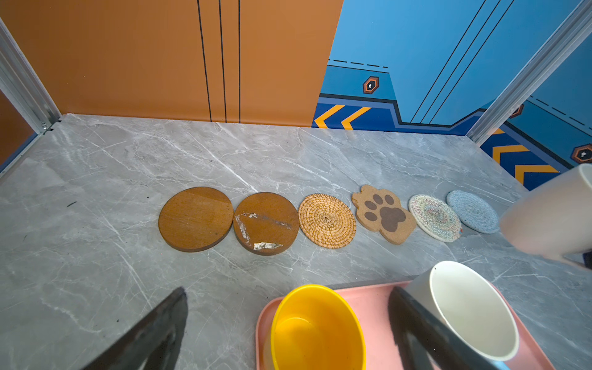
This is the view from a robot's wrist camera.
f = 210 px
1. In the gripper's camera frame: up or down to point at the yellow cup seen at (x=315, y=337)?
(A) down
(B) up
A
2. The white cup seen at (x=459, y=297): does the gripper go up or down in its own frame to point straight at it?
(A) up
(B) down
B
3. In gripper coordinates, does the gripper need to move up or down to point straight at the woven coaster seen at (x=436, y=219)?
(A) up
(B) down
B
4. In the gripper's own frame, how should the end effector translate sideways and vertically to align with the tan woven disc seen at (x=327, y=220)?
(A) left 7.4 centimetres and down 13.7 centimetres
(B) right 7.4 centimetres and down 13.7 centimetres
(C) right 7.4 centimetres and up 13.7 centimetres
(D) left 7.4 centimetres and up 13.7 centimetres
B
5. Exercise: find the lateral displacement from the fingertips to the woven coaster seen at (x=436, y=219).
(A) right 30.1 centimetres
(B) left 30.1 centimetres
A
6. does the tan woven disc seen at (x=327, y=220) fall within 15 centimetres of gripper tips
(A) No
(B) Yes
A
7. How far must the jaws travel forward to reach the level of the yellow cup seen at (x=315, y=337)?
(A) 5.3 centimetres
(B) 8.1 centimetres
B
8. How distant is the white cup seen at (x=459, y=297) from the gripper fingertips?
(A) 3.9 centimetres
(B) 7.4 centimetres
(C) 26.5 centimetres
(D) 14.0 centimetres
C
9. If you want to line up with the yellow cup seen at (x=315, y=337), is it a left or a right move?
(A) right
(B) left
A
